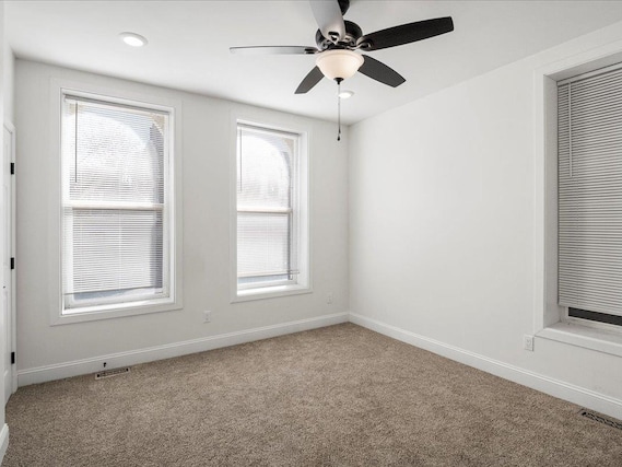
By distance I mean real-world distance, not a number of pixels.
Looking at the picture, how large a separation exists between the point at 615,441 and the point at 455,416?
0.90m

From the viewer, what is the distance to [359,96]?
12.1 ft

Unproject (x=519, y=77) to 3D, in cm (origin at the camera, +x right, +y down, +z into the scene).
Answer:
(172, -129, 291)

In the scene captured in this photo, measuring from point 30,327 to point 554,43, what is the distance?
469 cm

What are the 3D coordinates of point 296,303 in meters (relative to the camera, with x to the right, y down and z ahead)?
(-0.18, 0.87, 4.34)

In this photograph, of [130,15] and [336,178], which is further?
[336,178]

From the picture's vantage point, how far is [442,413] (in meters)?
2.45

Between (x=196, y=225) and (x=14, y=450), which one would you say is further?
(x=196, y=225)

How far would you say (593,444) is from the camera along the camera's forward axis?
6.93 feet

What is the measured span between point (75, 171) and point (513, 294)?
400cm

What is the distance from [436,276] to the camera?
363 centimetres

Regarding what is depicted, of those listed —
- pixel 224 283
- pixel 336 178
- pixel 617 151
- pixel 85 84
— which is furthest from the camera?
pixel 336 178

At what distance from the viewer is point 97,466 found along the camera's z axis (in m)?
1.88

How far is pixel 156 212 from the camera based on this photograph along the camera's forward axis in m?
3.55

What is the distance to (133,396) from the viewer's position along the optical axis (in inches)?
105

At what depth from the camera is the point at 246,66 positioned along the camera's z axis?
298cm

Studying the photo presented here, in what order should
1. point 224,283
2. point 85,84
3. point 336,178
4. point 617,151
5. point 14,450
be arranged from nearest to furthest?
1. point 14,450
2. point 617,151
3. point 85,84
4. point 224,283
5. point 336,178

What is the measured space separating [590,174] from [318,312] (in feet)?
10.2

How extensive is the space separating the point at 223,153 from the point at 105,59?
132 cm

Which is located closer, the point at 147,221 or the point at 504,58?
the point at 504,58

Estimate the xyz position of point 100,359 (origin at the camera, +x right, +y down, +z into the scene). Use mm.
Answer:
(-1897, 1130, 3121)

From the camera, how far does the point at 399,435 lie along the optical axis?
219 cm

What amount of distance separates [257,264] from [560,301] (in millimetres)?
3014
